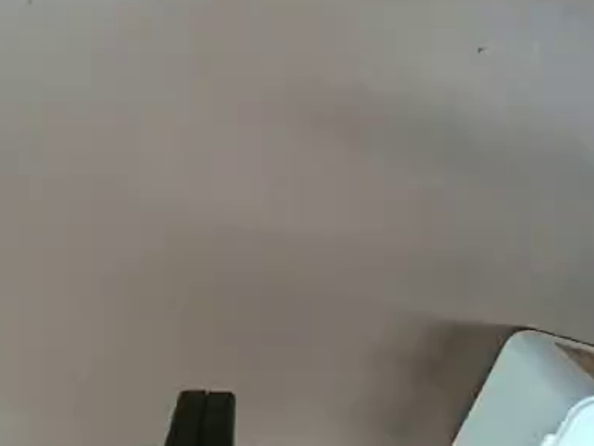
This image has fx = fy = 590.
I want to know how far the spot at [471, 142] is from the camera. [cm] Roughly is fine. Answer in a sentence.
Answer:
The spot at [471, 142] sits 43 cm from the camera.
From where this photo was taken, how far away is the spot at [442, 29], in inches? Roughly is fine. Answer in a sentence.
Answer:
The z-distance from the camera to the spot at [442, 29] is 16 in.
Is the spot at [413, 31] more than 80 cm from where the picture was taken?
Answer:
No
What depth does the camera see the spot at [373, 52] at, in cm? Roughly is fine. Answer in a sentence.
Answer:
The distance between the lens and the spot at [373, 52] is 40 cm.
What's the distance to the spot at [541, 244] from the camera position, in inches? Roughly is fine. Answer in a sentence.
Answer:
Measured from the camera, the spot at [541, 244] is 18 in away.
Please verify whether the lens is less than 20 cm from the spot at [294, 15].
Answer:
No
